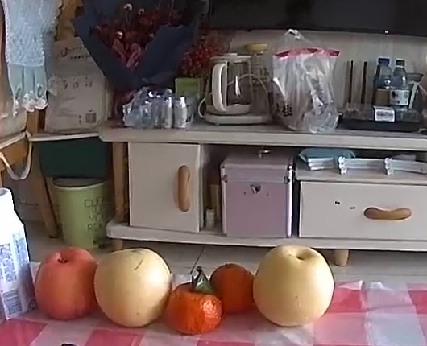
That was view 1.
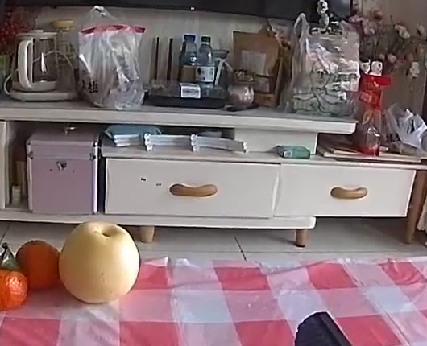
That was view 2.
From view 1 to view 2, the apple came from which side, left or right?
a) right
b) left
a
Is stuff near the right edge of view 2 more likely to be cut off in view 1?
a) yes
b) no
a
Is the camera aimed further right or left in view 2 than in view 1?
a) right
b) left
a
